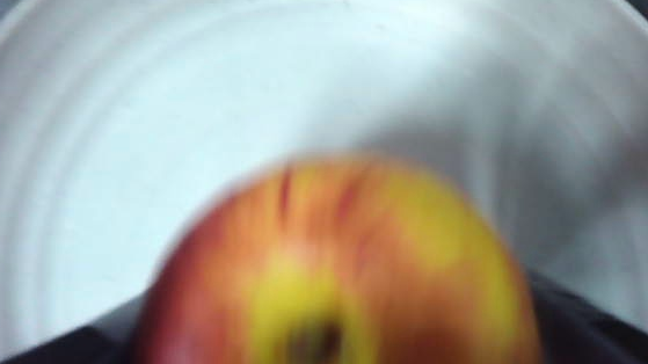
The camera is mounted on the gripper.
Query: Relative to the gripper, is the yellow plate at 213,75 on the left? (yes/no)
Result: Yes
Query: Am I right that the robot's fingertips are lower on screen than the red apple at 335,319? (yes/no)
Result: No
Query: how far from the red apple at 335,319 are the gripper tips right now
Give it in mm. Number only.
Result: 57
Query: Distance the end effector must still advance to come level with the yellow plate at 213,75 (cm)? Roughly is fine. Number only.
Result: 2
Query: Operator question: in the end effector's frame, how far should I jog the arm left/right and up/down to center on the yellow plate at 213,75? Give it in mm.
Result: 38 left, 48 up
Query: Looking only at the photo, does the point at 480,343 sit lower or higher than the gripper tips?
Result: Lower
